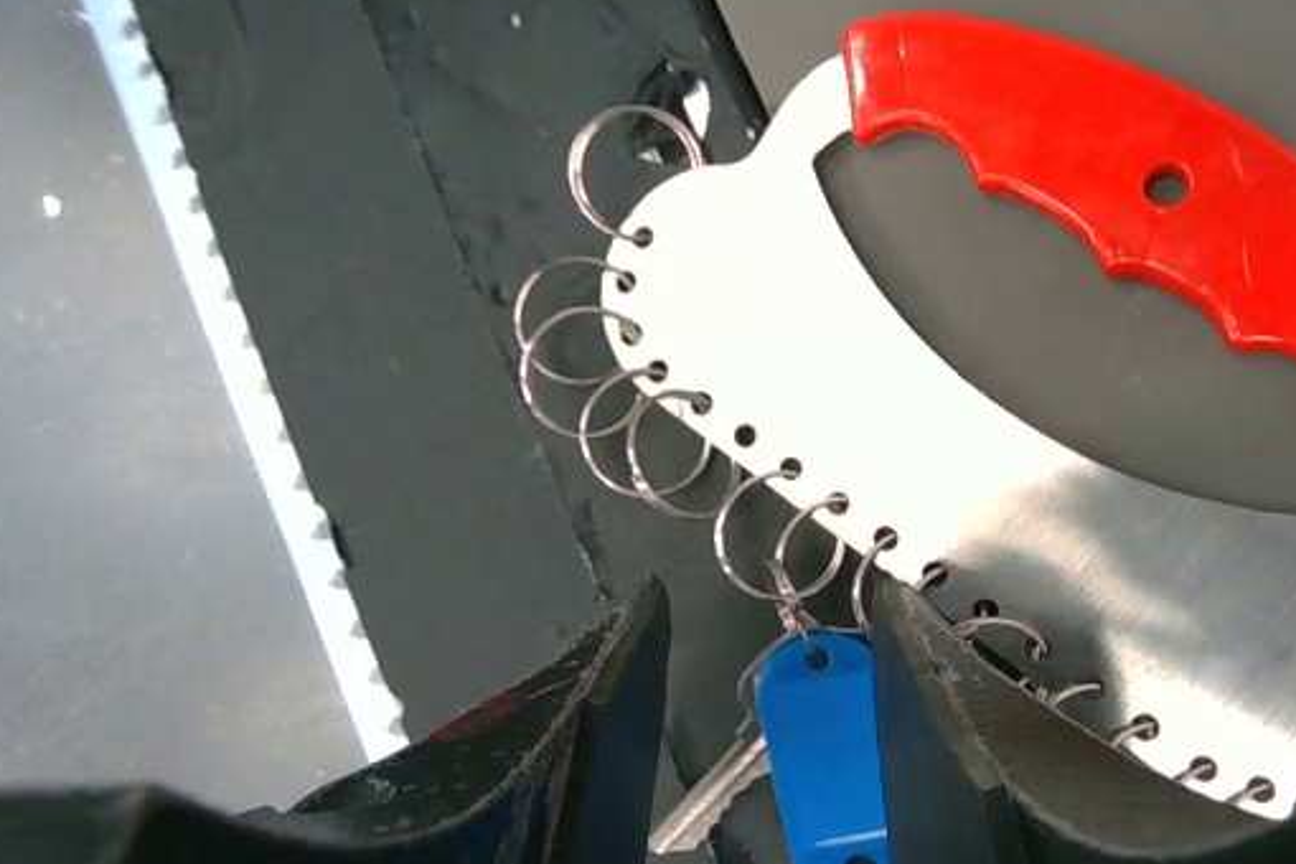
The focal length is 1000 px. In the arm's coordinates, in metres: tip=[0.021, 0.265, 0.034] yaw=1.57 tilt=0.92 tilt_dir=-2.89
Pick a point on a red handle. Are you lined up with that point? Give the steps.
Red handle: at (1203, 229)
Where the gripper would land if lowered vertically: (816, 584)
Gap right in the picture ≈ 0.062 m
Gap up in the picture ≈ 0.056 m
Picture right, in the arm's axes = (cos(yaw), sin(yaw)) = (cos(1.57), sin(1.57)) = (0.001, 1.000)
Picture up, in the arm's axes = (-sin(yaw), cos(yaw)) = (-1.000, 0.001)
Move = gap right · picture right + gap up · picture up = 0.062 · (0.001, 1.000) + 0.056 · (-1.000, 0.001) = (-0.056, 0.062) m
New position = tip + move = (0.021, 0.265) + (-0.056, 0.062) = (-0.035, 0.327) m
Length of the move = √((-0.056)² + 0.062²) = 0.084 m
Lined up (within 0.02 m)? 0.084 ≥ 0.02, so no
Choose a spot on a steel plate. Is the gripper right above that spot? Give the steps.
Steel plate: at (1101, 537)
Where the gripper would land if lowered vertically: (816, 584)
Gap right in the picture ≈ 0.047 m
Gap up in the picture ≈ 0.009 m
Picture right, in the arm's axes = (cos(yaw), sin(yaw)) = (cos(1.57), sin(1.57)) = (0.001, 1.000)
Picture up, in the arm's axes = (-sin(yaw), cos(yaw)) = (-1.000, 0.001)
Move = gap right · picture right + gap up · picture up = 0.047 · (0.001, 1.000) + 0.009 · (-1.000, 0.001) = (-0.009, 0.047) m
New position = tip + move = (0.021, 0.265) + (-0.009, 0.047) = (0.012, 0.312) m
Length of the move = √((-0.009)² + 0.047²) = 0.048 m
Lined up (within 0.02 m)? 0.048 ≥ 0.02, so no
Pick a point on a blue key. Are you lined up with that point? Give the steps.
Blue key: at (827, 766)
Where the gripper would land if lowered vertically: (816, 584)
Gap right in the picture ≈ 0.005 m
Gap up in the picture ≈ -0.027 m
Picture right, in the arm's axes = (cos(yaw), sin(yaw)) = (cos(1.57), sin(1.57)) = (0.001, 1.000)
Picture up, in the arm's axes = (-sin(yaw), cos(yaw)) = (-1.000, 0.001)
Move = gap right · picture right + gap up · picture up = 0.005 · (0.001, 1.000) + (-0.027) · (-1.000, 0.001) = (0.027, 0.005) m
New position = tip + move = (0.021, 0.265) + (0.027, 0.005) = (0.048, 0.270) m
Length of the move = √(0.027² + 0.005²) = 0.027 m
Lined up (within 0.02 m)? 0.027 ≥ 0.02, so no
